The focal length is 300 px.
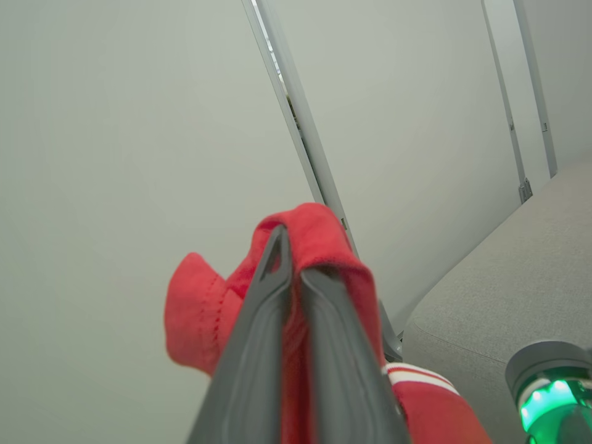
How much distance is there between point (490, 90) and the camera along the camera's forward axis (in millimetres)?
1198

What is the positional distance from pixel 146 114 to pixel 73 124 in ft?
0.393

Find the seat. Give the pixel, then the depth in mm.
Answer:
[557,264], 543 mm

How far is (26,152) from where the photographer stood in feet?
1.575

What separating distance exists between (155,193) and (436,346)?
1.964ft

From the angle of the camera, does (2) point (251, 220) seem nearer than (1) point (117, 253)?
No

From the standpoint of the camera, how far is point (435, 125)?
1017 mm

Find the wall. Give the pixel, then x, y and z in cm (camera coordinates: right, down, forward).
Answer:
(63, 155), at (-39.3, -11.3, 50.6)

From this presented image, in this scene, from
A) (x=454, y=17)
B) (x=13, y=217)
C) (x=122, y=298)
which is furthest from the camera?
(x=454, y=17)

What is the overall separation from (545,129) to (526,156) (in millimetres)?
165

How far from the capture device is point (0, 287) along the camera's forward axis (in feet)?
1.542

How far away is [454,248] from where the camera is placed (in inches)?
43.82

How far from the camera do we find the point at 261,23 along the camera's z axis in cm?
66.9

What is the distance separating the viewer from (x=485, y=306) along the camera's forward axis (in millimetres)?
530

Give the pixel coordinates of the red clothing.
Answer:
[316, 229]

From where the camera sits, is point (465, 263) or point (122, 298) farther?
point (465, 263)

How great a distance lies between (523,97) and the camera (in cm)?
113.5

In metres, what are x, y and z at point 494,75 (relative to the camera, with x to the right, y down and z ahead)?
(0.842, -0.620, 1.214)

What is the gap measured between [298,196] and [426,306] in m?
0.380

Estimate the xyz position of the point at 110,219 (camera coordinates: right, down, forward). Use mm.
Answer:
(-334, -5, 548)
